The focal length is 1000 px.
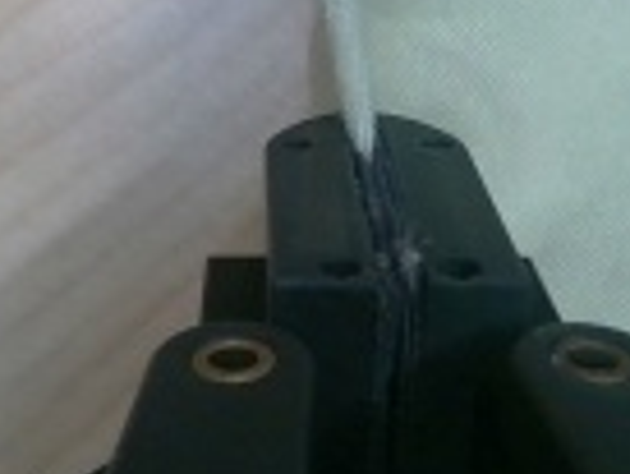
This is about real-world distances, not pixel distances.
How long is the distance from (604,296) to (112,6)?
0.09 metres

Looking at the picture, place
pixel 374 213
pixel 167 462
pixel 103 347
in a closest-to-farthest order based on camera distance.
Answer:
pixel 167 462 < pixel 374 213 < pixel 103 347

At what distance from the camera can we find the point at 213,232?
14.8cm

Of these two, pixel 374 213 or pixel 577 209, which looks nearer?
pixel 374 213

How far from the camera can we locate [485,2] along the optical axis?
161 mm

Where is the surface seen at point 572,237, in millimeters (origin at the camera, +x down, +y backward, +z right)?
(0, -153, 39)

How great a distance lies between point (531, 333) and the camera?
0.262 ft

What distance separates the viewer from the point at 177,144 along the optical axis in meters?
0.15

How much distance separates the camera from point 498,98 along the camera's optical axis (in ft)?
0.51

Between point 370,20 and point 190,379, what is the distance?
9.0 cm

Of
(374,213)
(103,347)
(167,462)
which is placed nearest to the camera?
(167,462)

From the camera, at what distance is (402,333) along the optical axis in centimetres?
8.5

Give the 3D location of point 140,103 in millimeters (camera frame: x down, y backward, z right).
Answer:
(-21, -152, -27)

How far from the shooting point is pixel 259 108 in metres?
0.16

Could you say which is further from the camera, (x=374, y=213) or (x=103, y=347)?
(x=103, y=347)

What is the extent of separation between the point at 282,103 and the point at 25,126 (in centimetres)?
4.0

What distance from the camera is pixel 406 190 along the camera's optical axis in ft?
0.32

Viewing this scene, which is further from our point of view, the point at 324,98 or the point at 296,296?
the point at 324,98

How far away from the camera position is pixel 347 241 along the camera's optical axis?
0.09 meters

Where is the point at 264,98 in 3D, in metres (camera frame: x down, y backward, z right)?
(-0.022, -0.157, -0.008)

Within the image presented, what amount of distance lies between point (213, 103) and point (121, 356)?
0.04m

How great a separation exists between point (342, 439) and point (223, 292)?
0.02 m

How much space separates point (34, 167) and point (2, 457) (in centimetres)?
4.1
